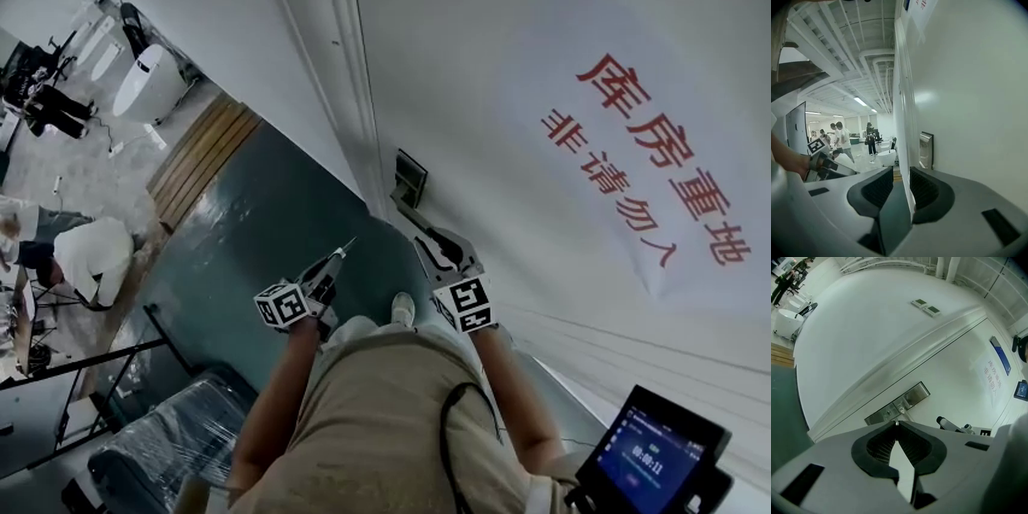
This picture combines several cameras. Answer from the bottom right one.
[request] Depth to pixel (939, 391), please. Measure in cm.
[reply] About 32 centimetres.
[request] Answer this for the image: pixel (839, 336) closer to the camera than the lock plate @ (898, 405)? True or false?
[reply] False.
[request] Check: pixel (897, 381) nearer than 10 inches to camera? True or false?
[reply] False.
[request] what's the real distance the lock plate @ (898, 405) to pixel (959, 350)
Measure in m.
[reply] About 0.41 metres.
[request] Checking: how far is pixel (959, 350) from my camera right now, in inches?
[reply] About 12 inches.
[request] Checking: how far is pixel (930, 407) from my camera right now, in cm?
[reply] About 32 centimetres.
